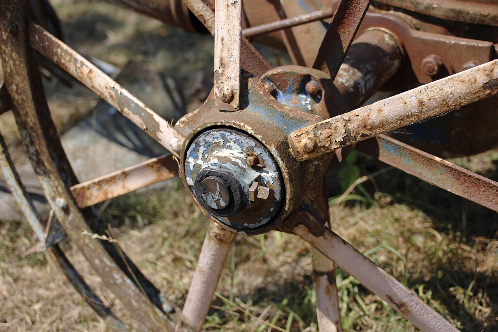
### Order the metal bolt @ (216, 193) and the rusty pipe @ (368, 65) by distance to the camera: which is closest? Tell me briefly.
Going with the metal bolt.

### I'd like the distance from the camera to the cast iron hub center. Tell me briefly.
Roughly 30.1 inches from the viewpoint.

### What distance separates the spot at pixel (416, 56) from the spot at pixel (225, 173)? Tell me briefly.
Looks like 14.1 inches.

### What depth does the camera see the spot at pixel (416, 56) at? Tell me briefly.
Approximately 37.2 inches.

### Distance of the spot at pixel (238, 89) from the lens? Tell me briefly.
Depth: 30.8 inches.

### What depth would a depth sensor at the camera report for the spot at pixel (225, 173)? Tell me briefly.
It's 30.0 inches away.

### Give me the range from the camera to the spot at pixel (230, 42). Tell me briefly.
The spot at pixel (230, 42) sits about 31.1 inches away.

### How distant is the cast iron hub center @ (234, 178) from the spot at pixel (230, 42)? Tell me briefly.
6.3 inches or so.

